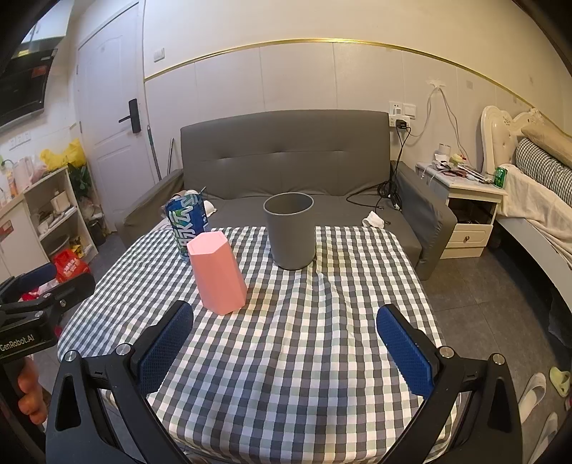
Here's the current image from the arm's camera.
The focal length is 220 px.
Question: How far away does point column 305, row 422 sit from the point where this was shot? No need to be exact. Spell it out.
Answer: fifteen centimetres

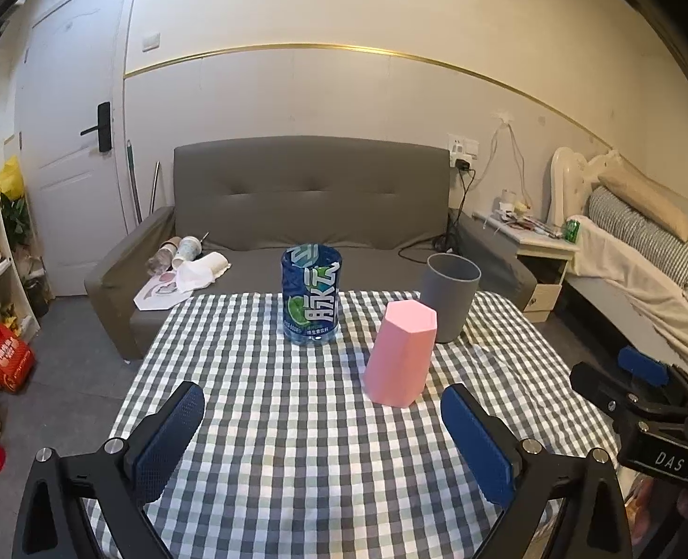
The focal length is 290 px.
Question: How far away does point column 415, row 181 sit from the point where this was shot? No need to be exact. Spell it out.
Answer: one hundred twelve centimetres

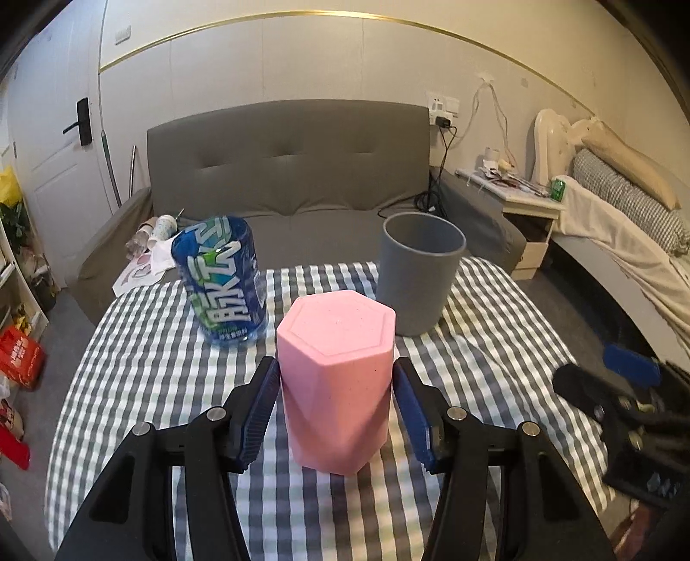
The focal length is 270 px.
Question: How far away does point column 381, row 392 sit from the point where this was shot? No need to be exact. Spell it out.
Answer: ten centimetres

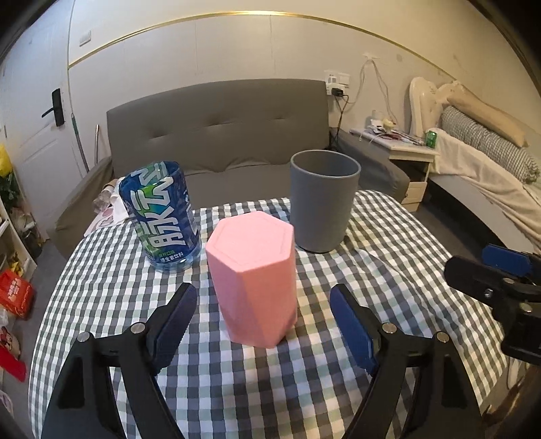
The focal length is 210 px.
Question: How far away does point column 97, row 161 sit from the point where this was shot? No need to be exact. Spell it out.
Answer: eighty-eight centimetres

